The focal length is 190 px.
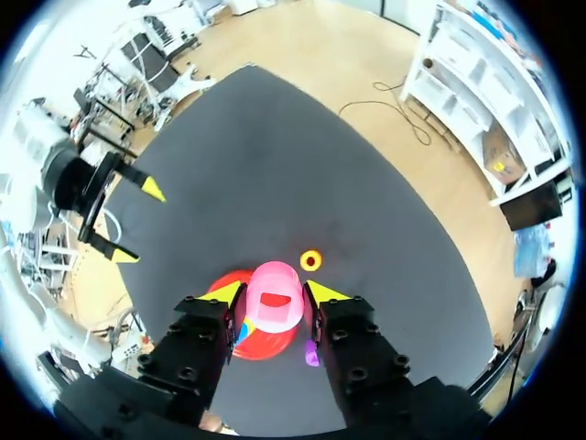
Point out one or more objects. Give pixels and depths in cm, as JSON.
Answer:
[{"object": "pink cylinder", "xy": [276, 316], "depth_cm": 9.7}]

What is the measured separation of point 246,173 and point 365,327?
33.6cm

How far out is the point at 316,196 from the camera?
0.331 m

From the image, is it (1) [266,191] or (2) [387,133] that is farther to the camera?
(2) [387,133]

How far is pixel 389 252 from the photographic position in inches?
11.32

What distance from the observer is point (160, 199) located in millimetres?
216

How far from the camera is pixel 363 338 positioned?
0.066 metres

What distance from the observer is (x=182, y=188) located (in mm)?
388

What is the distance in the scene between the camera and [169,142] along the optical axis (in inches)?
16.79

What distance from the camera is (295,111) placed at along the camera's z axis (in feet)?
1.223

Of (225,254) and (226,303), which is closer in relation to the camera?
(226,303)

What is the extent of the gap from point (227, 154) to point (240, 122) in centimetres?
8.4

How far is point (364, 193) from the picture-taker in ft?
1.034

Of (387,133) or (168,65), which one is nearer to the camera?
(387,133)

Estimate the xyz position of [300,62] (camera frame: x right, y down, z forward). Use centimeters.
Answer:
(17.2, -134.3, 132.6)

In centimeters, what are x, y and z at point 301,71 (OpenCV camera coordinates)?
(17.0, -119.4, 130.1)

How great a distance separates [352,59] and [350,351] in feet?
6.450

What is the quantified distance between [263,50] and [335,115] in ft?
6.128
